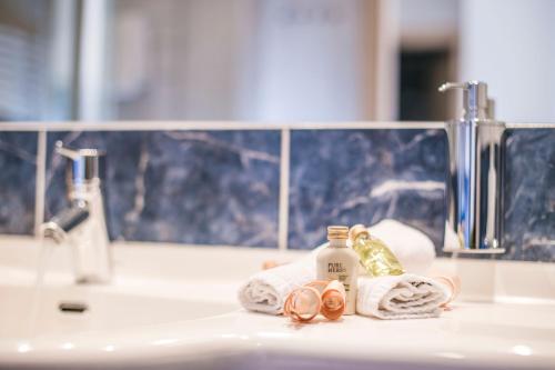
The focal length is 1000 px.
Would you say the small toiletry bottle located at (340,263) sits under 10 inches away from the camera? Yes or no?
no
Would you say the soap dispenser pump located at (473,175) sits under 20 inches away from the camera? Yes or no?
no
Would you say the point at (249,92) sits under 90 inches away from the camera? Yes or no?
yes
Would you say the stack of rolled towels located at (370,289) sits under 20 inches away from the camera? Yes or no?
no
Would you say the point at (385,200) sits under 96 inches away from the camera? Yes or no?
yes
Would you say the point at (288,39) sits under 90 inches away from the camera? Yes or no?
yes
